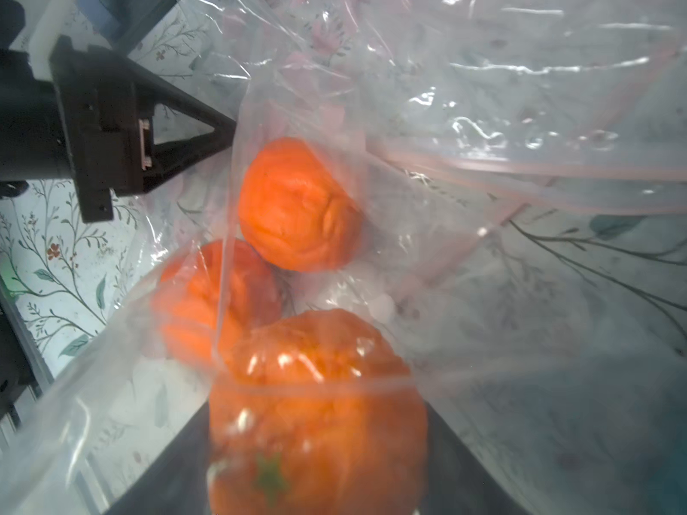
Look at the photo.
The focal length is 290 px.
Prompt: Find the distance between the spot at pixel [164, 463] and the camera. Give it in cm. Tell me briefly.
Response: Looks like 6.5 centimetres.

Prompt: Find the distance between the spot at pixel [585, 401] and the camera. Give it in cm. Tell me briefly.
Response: Looks like 16.1 centimetres.

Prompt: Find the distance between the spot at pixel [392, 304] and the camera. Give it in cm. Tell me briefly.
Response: Looks like 18.7 centimetres.

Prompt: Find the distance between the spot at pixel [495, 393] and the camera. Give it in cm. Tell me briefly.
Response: Looks like 16.9 centimetres.

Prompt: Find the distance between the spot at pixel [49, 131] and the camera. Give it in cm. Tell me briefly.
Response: Looks like 12.7 centimetres.

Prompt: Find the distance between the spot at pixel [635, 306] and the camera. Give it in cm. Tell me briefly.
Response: Looks like 16.5 centimetres.

